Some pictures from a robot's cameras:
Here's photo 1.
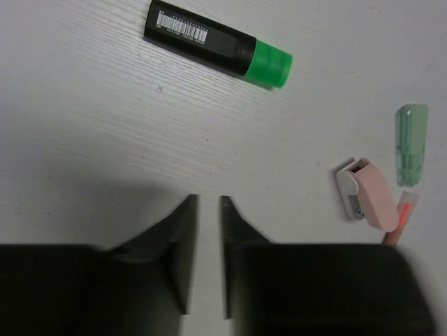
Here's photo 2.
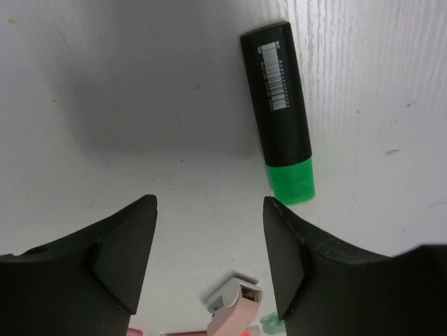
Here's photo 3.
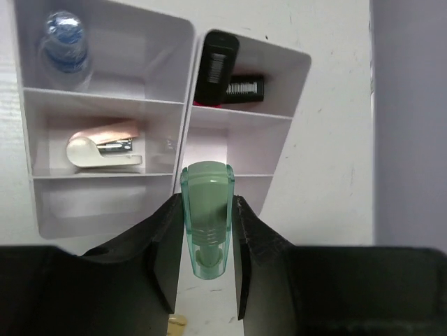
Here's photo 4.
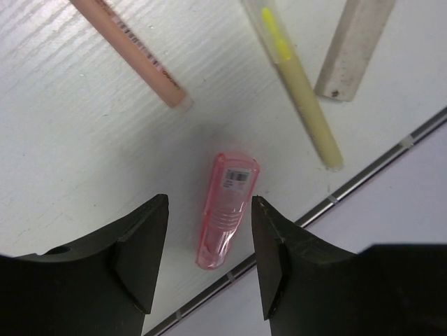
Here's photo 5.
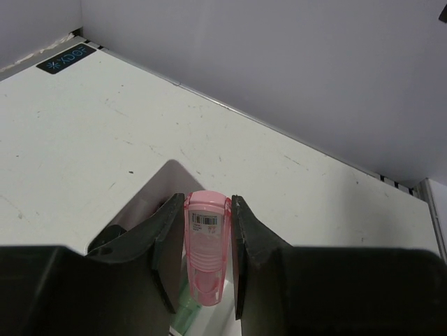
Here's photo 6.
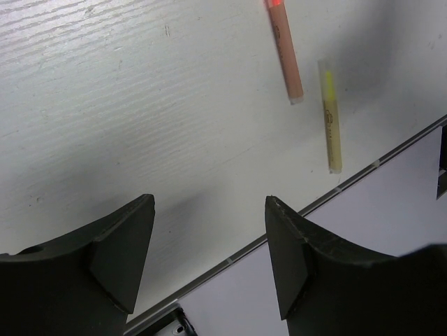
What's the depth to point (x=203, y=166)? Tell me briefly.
About 229mm.
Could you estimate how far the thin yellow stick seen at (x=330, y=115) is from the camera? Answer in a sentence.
The depth is 269mm.
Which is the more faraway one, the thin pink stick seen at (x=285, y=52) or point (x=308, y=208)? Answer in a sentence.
That would be point (x=308, y=208).
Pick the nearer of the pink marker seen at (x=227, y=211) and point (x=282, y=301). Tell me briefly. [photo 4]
Point (x=282, y=301).
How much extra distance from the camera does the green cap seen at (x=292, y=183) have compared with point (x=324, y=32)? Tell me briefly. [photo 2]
Estimated 34mm.
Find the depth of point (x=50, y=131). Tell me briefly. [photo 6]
173mm, roughly.
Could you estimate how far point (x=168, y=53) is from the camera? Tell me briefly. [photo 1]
Somewhere near 187mm.
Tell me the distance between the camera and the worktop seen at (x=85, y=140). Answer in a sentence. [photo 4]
Its depth is about 146mm.
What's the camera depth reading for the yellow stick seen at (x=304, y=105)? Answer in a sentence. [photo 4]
The depth is 161mm.
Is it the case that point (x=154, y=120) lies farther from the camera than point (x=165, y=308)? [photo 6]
No.
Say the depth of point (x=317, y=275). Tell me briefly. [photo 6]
Approximately 71mm.
